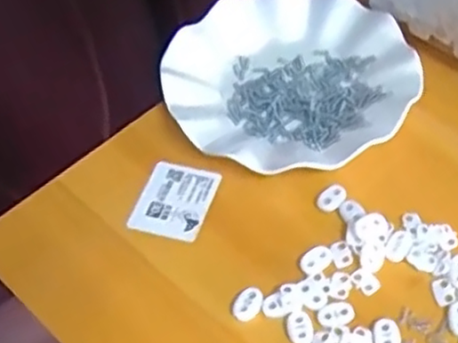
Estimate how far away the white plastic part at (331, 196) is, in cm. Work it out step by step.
Endpoints: (342, 187), (320, 209)
Physical size ≈ 2.2 cm
Apparent size = √((342 - 320)² + (209 - 187)²) = 31 px
Focal length ≈ 680 px
Distance = focal length × physical size / apparent size = 680 × 2.2 / 31 = 48.3 cm
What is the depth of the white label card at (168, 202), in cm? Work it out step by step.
Endpoints: (189, 166), (159, 236)
Physical size ≈ 5.3 cm
Apparent size = √((189 - 159)² + (236 - 166)²) = 76 px
Distance = focal length × physical size / apparent size = 680 × 5.3 / 76 = 47.4 cm
